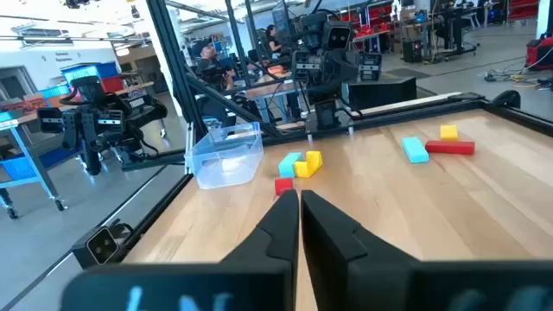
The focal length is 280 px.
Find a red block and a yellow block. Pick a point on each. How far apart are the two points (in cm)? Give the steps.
Red block: pixel (436, 146), depth ≈ 51.3 cm
Yellow block: pixel (306, 168), depth ≈ 54.0 cm
Gap in the image plane ≈ 24.2 cm
Depth gap = 54.0 − 51.3 = 2.7 cm
Straight-line distance = √(gap in the image plane² + depth gap²) = √(24.2² + 2.7²) = 24.4 cm
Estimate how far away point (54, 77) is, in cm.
432.2
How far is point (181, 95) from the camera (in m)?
0.744
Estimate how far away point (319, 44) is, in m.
0.628
